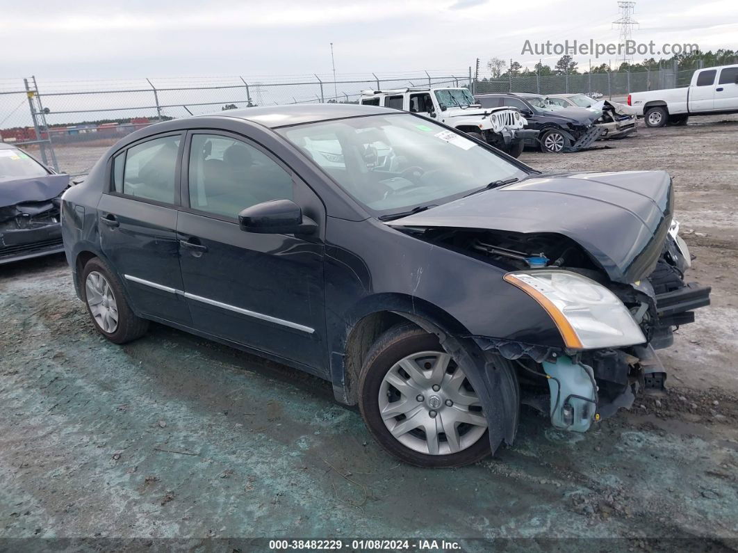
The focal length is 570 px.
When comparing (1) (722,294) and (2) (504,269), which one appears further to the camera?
(1) (722,294)

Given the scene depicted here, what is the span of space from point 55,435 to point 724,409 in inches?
150

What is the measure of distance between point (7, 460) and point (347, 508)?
1990mm

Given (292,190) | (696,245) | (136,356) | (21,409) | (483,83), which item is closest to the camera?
(292,190)

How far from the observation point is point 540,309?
232 cm

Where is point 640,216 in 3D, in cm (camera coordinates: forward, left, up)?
(272, -129, 28)

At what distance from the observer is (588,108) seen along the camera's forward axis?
675 inches

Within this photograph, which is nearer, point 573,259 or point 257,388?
point 573,259

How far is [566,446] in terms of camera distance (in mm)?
2916

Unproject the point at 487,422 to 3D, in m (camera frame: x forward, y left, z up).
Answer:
(2.60, -0.54, -0.66)

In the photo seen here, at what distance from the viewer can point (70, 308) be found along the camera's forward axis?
553 cm

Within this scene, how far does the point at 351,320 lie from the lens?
2.88 m

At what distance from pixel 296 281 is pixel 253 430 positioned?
35.9 inches

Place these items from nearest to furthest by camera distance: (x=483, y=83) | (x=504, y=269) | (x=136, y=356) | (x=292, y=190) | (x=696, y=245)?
(x=504, y=269), (x=292, y=190), (x=136, y=356), (x=696, y=245), (x=483, y=83)

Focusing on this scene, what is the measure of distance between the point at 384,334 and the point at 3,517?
2000 mm

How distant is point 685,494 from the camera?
98.7 inches

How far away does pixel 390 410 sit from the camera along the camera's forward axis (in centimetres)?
283

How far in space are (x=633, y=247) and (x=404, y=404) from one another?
1.28m

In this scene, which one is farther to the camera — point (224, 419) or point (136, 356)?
point (136, 356)

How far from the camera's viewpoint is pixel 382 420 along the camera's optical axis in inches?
112

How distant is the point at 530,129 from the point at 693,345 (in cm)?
1320

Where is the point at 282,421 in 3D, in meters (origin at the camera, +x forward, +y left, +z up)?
(3.33, 0.50, -0.84)

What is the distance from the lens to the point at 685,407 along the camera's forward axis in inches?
125
